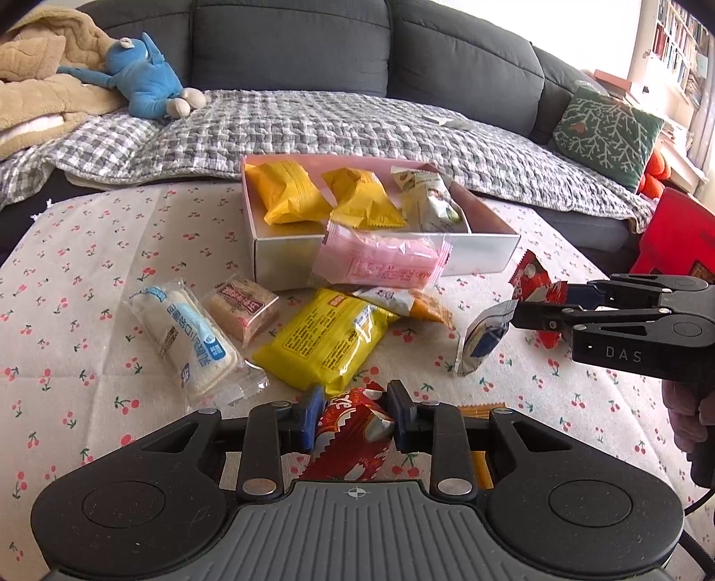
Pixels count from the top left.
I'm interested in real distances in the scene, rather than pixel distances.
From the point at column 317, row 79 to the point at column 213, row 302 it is 80 cm.
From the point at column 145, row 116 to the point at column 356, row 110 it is 43 cm.
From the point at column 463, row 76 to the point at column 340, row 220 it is 89 cm.
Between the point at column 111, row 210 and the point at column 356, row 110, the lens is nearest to the point at column 111, row 210.
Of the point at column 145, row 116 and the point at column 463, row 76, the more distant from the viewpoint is the point at column 463, row 76.
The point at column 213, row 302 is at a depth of 21 cm.
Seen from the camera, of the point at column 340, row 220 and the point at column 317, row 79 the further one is the point at column 317, row 79.
